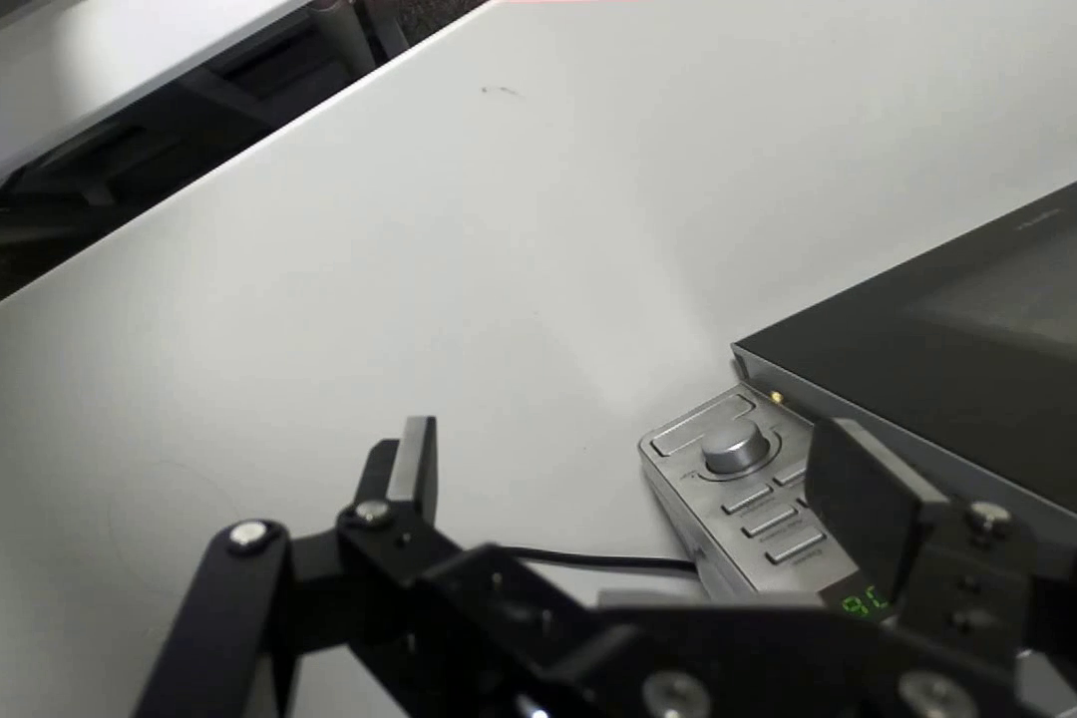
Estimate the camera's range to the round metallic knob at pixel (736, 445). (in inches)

13.4 in.

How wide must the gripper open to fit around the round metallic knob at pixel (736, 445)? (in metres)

0.030 m.

